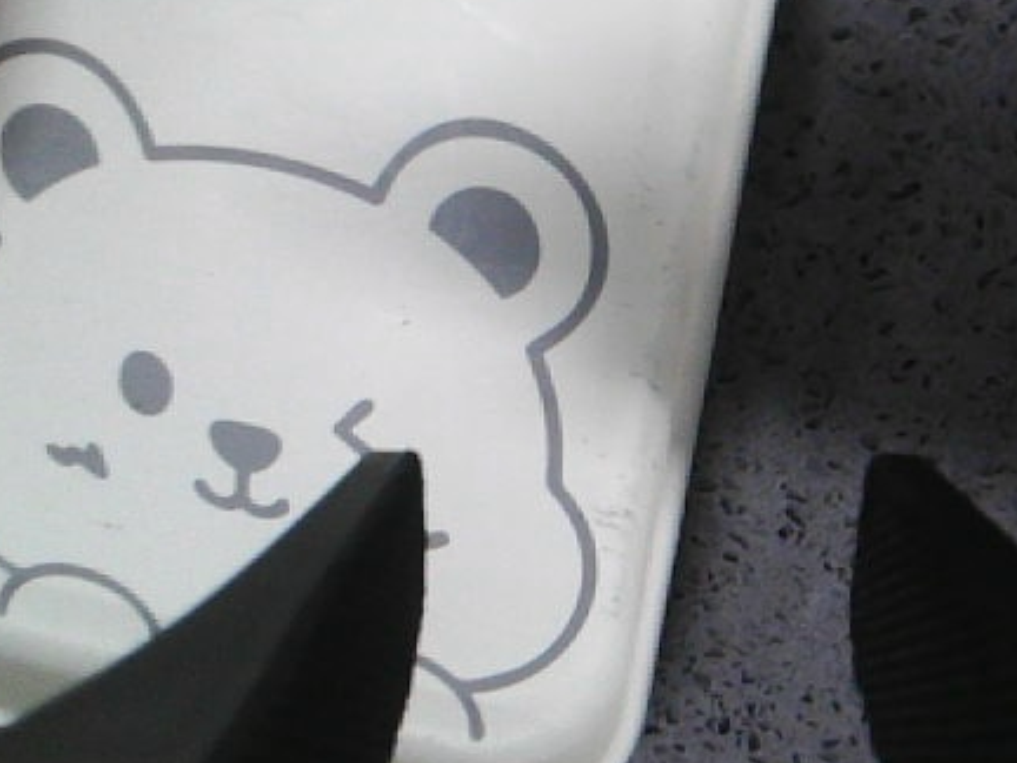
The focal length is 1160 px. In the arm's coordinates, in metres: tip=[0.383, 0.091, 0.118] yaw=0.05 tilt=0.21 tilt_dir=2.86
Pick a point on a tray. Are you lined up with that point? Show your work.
Tray: pixel (330, 48)
Where the gripper would land: (715, 359)
Error right in the picture ≈ -0.058 m
Error up in the picture ≈ 0.042 m
Picture right, in the arm's axes = (cos(yaw), sin(yaw)) = (cos(0.05), sin(0.05)) = (0.999, 0.050)
Picture up, in the arm's axes = (-sin(yaw), cos(yaw)) = (-0.050, 0.999)
Move = error right · picture right + error up · picture up = -0.058 · (0.999, 0.050) + 0.042 · (-0.050, 0.999) = (-0.060, 0.039) m
Target = tip + move = (0.383, 0.091) + (-0.060, 0.039) = (0.323, 0.130) m
Length of the move = √((-0.060)² + 0.039²) = 0.072 m
Lined up (within 0.02 m)? 0.072 ≥ 0.02, so no
